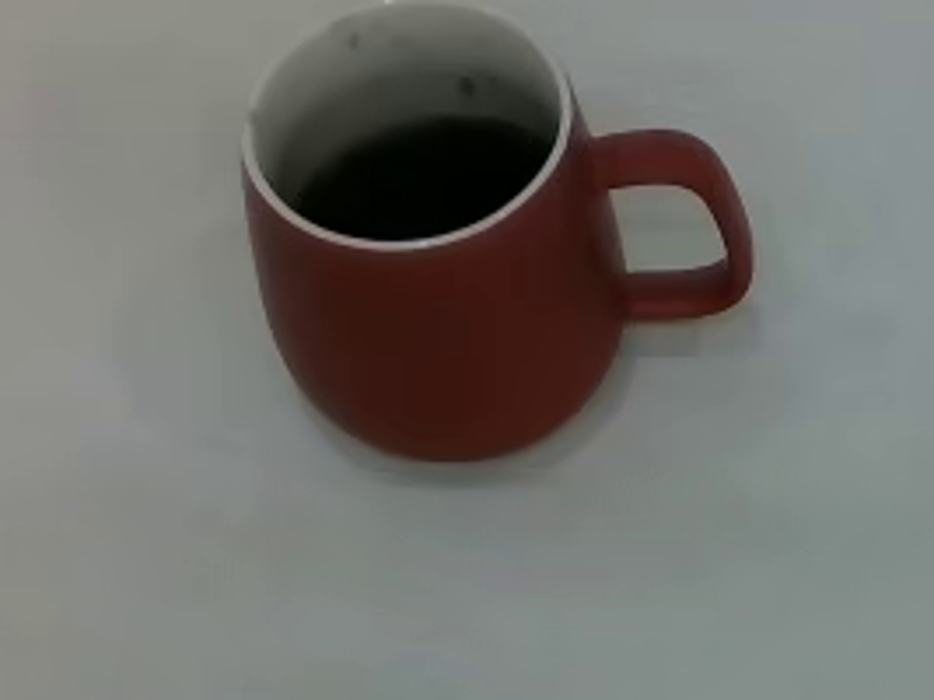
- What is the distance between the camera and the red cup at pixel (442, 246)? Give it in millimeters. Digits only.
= 480
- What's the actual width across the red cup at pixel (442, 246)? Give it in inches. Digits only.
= 3.8
